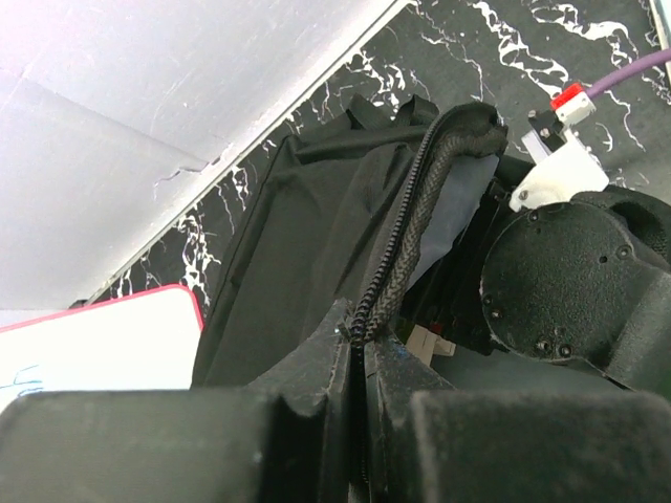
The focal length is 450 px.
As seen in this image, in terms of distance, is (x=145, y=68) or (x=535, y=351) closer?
(x=535, y=351)

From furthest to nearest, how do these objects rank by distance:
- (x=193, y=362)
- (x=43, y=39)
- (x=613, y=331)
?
(x=193, y=362), (x=43, y=39), (x=613, y=331)

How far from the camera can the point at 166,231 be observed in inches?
26.59

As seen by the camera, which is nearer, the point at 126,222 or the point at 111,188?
the point at 111,188

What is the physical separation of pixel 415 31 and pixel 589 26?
17.4 cm

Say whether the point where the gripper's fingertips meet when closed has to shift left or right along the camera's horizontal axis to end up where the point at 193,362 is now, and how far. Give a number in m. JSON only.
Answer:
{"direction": "left", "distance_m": 0.171}

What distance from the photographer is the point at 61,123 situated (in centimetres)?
49.9

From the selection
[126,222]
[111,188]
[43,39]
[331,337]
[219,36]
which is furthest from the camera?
[126,222]

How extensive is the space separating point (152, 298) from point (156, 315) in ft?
0.075

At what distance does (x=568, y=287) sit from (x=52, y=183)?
0.597 m

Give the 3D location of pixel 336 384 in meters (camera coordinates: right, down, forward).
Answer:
(0.000, 0.023, 0.079)

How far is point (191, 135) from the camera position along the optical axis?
57.9cm

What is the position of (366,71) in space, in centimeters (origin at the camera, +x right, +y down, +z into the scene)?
(3.6, -20.4, 51.5)

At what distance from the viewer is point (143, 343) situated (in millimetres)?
532

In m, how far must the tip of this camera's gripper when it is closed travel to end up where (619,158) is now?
0.323

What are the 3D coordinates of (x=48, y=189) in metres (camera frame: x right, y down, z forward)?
(-0.345, -0.075, 0.566)

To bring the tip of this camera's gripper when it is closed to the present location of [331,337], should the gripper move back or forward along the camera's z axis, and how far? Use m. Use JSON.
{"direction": "back", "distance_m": 0.045}

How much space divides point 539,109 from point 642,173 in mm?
104

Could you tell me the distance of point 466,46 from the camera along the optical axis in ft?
1.473

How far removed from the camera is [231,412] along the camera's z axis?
0.033 meters

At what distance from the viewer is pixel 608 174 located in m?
0.360

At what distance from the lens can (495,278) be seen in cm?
16.5

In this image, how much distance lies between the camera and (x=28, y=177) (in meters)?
0.542

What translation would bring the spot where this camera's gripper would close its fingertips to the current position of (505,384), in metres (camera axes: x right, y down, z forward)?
(0.121, 0.080, 0.182)

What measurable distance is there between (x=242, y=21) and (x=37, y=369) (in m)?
0.428

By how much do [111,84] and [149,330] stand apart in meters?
0.272

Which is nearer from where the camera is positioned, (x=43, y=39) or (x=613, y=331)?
(x=613, y=331)
